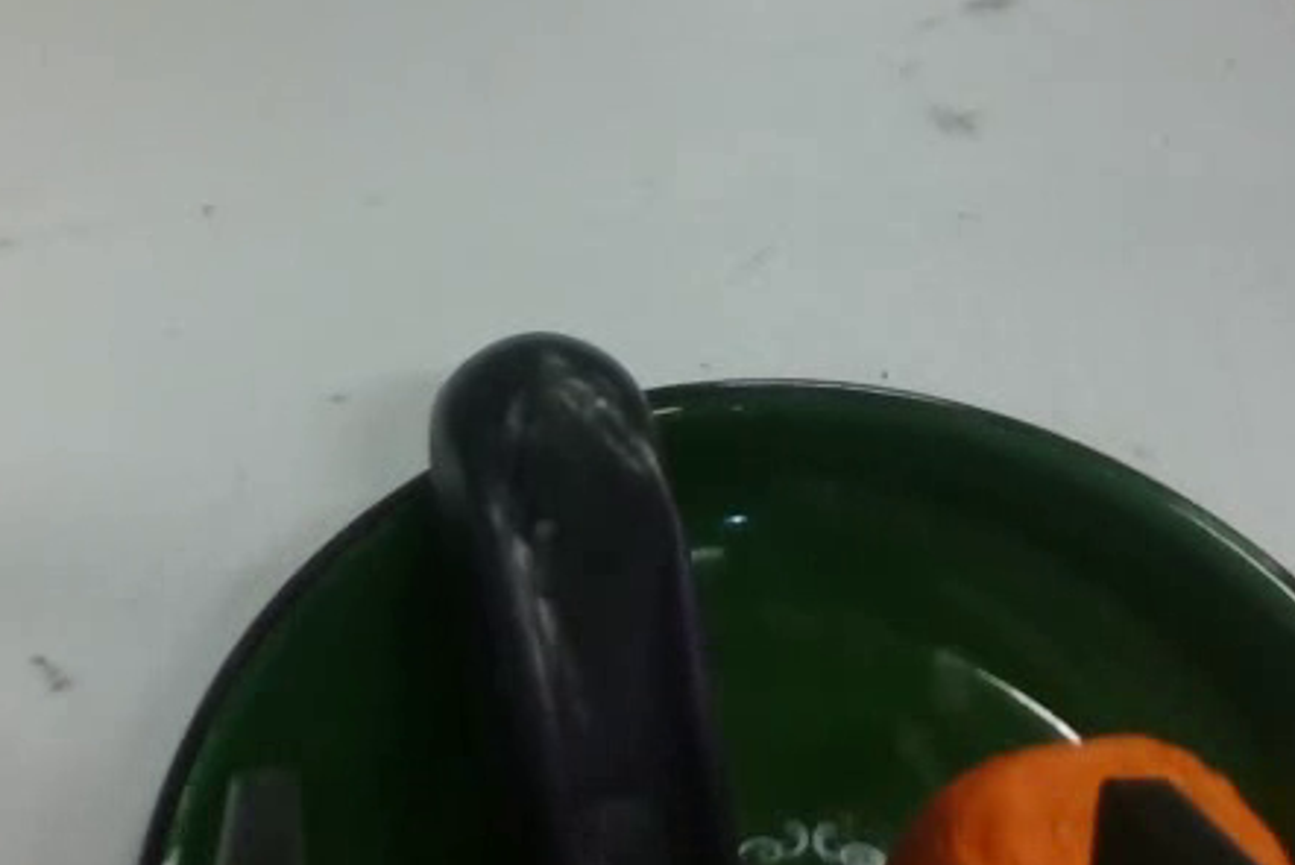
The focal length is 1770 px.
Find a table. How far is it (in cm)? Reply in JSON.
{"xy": [45, 92], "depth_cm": 44.3}
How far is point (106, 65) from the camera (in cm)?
44.7
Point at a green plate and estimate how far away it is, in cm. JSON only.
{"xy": [338, 634], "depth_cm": 33.1}
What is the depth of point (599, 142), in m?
0.42
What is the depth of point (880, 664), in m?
0.34
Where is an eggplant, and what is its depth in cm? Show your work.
Position in the image: (587, 652)
Edge pixels: (522, 742), (703, 692)
Size in pixels = √((703 − 522)² + (742 − 692)²) = 188 px
Physical size ≈ 3.1 cm
Depth = focal length × physical size ÷ size in pixels = 1770 × 3.1 ÷ 188 = 29.2 cm
